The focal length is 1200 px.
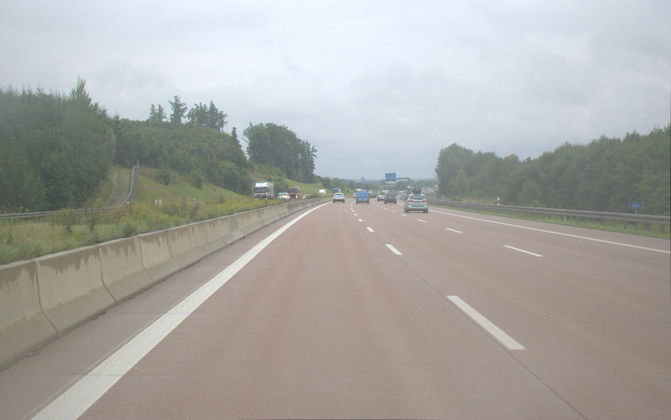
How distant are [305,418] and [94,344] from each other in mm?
4322

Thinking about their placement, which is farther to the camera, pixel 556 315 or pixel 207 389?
pixel 556 315

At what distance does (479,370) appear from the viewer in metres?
10.4

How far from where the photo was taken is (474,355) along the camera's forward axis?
11403mm

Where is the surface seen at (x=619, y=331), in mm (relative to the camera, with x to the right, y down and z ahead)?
(3218, 1402, 13443)

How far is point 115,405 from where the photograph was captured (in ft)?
28.0

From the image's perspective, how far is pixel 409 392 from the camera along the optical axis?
9226 mm

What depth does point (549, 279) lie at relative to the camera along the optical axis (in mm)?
21430

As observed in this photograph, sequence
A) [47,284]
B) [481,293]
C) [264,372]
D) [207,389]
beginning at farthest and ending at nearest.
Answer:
[481,293] → [47,284] → [264,372] → [207,389]

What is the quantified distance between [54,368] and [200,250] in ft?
48.9

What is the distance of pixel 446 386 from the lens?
9.49 m

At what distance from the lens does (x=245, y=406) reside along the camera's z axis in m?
8.67

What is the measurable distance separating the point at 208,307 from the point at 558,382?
6900 millimetres

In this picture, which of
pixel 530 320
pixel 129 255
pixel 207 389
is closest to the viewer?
pixel 207 389

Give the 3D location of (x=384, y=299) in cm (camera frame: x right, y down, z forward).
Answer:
(73, 133, 1713)

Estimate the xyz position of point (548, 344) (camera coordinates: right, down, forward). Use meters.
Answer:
(2.16, 1.39, 12.03)

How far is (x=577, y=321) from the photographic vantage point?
1458cm

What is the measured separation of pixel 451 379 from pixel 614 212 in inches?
1825

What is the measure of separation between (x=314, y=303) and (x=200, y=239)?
31.9ft

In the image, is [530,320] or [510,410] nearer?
[510,410]

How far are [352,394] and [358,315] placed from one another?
5.68 m

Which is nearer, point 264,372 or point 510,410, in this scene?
point 510,410

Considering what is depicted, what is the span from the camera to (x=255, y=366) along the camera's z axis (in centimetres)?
1053
